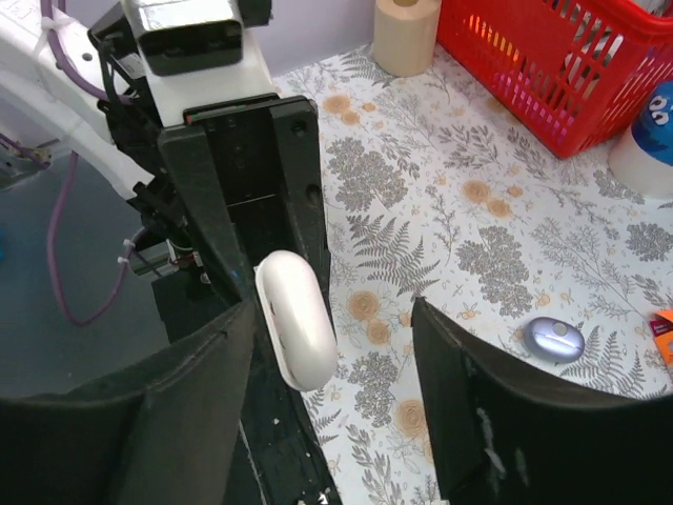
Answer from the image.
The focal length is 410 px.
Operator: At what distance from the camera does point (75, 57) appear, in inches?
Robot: 12 in
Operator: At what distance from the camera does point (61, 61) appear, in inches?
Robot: 12 in
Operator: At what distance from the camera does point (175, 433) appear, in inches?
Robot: 3 in
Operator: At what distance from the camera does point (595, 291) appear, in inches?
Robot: 20 in
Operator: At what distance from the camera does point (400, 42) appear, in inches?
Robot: 26 in
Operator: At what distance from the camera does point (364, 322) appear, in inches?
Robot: 21 in
